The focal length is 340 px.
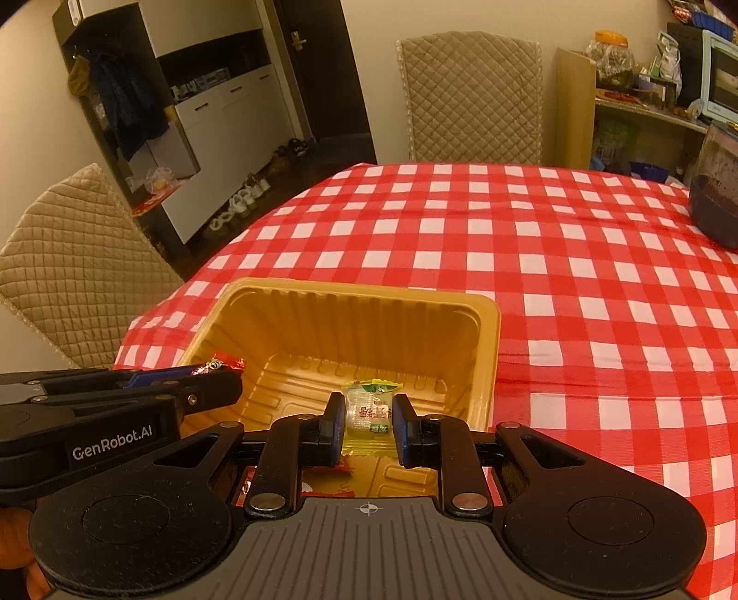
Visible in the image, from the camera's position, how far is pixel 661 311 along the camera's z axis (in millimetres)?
244

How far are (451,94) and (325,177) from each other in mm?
1660

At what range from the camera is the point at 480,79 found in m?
0.801

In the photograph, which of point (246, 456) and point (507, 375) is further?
point (507, 375)

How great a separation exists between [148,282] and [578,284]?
37.77 inches

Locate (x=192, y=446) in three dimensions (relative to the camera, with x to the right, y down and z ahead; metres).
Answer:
(-0.046, 0.033, 0.077)

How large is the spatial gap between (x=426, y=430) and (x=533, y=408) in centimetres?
16.5

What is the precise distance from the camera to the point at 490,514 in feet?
0.176

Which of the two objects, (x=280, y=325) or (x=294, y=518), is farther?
(x=280, y=325)

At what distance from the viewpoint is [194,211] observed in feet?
6.361

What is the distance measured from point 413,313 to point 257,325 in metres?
0.137

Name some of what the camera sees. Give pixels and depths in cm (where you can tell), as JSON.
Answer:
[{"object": "chair covers", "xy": [471, 97], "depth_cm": 84.9}, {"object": "clear-wrapped candy", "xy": [369, 409]}, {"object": "table", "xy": [577, 259], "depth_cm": 31.1}]

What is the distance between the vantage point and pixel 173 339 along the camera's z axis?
0.340 metres

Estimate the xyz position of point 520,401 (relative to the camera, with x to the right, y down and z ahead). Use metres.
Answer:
(0.112, 0.060, 0.230)

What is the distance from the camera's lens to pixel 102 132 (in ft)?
4.508

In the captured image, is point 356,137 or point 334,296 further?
point 356,137

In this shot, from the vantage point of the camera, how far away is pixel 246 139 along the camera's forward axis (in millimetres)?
2250

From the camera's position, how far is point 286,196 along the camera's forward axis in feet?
7.480
